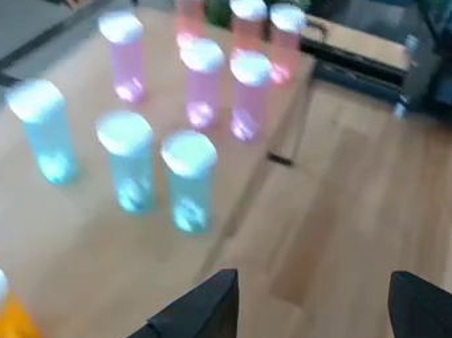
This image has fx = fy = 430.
Query: would the white cap at pixel 190,154 be more than 1 cm across
(Y/N)
Result: Y
Query: Need depth of the white cap at pixel 190,154 from the camera. In cm, please.
Result: roughly 23.6 cm
